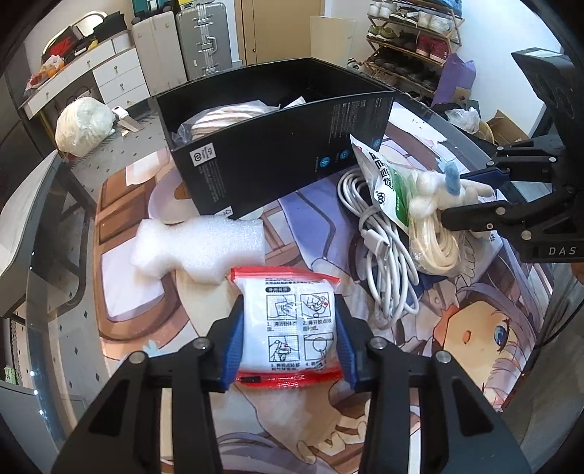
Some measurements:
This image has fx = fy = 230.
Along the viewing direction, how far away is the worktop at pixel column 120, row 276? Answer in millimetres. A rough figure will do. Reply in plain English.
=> The depth is 135 mm.
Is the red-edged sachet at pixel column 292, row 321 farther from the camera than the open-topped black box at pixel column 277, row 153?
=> No.
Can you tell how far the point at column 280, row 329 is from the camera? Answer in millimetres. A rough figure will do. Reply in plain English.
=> About 98 mm from the camera.
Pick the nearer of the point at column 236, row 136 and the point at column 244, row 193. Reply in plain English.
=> The point at column 236, row 136 is closer.
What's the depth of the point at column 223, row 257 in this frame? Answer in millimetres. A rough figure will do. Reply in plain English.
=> It's 125 mm away.
